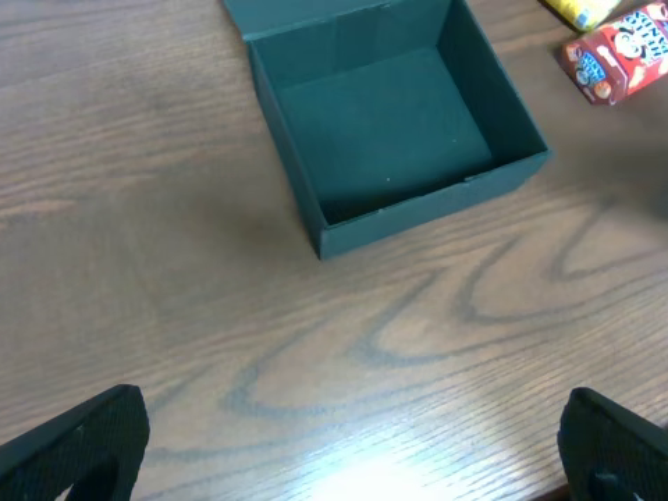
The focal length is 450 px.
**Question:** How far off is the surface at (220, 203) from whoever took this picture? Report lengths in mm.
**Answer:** About 419 mm.

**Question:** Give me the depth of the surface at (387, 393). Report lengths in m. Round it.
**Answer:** About 0.38 m.

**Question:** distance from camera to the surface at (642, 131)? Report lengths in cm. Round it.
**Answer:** About 46 cm.

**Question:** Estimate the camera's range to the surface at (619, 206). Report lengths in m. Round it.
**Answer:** About 0.43 m.

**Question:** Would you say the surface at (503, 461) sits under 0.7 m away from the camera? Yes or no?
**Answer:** Yes.

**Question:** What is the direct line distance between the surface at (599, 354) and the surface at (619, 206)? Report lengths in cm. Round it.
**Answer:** About 15 cm.

